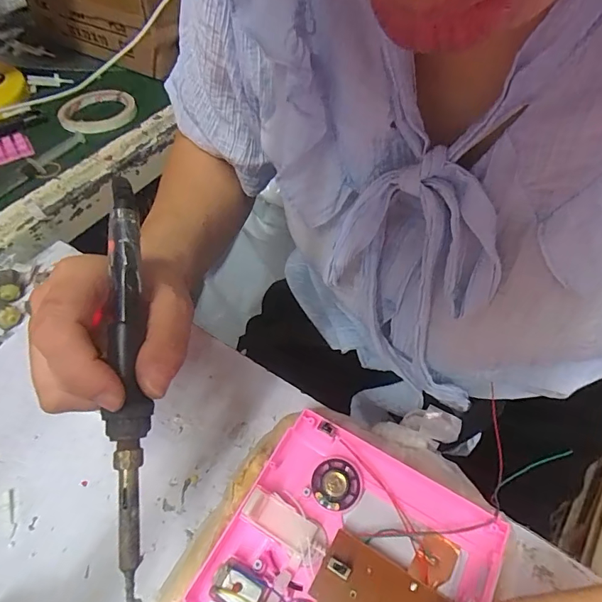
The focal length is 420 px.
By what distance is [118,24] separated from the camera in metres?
0.610

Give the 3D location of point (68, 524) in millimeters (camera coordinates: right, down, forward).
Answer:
(-153, 147, 279)

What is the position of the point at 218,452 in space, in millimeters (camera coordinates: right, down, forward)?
(-60, 110, 306)

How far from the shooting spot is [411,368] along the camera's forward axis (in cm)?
31.5

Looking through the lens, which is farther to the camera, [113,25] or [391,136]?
[113,25]

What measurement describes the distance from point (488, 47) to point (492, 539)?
0.820 feet

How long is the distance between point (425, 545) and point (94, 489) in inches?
8.60

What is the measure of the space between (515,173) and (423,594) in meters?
0.215

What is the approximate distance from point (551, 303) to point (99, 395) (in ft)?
0.738

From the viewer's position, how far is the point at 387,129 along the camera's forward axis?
8.28 inches

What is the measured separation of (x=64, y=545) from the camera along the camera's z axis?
0.890ft

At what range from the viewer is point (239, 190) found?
15.55 inches

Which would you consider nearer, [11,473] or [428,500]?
[428,500]

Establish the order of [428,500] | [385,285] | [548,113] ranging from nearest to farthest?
[548,113], [428,500], [385,285]

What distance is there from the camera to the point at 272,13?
20.7 cm

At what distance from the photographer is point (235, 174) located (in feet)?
1.283

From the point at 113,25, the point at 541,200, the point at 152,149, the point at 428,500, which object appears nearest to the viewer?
the point at 541,200

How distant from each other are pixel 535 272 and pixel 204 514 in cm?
25.0

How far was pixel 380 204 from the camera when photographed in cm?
22.9

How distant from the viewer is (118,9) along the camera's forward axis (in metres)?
0.593

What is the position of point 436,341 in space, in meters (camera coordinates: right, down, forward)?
(0.091, 0.027, 0.287)

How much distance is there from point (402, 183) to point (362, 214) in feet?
0.088

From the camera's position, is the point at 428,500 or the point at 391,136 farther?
the point at 428,500
